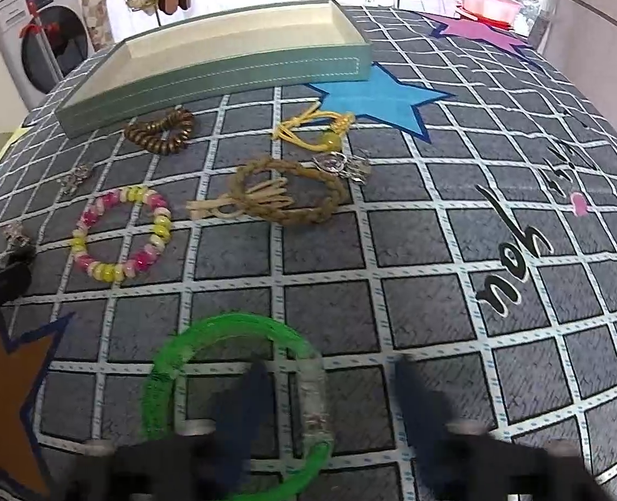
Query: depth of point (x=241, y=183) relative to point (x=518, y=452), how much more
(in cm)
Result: 13 cm
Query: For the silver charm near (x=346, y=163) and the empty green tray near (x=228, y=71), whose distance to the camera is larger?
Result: The empty green tray
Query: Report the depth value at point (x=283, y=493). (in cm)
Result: 9 cm
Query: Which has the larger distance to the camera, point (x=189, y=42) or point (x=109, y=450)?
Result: Point (x=189, y=42)
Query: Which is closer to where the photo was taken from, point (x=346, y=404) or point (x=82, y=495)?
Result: Point (x=82, y=495)
